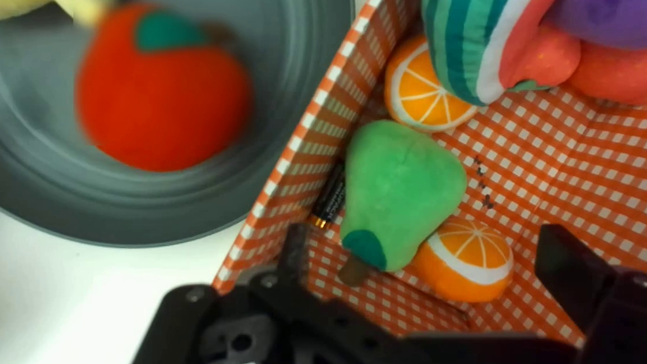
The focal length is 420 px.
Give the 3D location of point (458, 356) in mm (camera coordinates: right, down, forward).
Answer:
(29, 37, 88)

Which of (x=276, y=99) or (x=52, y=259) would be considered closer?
(x=276, y=99)

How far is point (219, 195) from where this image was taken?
10.45 inches

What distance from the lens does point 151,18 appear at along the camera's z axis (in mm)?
193

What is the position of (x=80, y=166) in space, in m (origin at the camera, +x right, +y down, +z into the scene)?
(-0.150, -0.010, 0.268)

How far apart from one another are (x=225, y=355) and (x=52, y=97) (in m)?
0.23

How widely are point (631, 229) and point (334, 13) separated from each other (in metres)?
0.19

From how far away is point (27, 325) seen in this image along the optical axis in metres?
0.30

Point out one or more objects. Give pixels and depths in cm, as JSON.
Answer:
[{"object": "green pear", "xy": [401, 188], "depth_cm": 21.3}, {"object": "watermelon slice", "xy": [470, 38], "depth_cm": 16.7}, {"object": "orange plush", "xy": [467, 260], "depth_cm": 22.8}, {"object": "purple plush", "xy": [620, 9], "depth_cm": 15.8}]

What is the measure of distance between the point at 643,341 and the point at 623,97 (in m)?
0.19

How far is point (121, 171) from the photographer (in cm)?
26.9

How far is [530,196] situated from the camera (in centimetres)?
27.3

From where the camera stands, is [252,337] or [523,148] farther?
[523,148]

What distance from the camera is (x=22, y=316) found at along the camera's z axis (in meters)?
0.30

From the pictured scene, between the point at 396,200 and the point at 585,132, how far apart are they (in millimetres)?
146

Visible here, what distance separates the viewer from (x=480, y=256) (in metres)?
0.23

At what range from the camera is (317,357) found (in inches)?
3.69
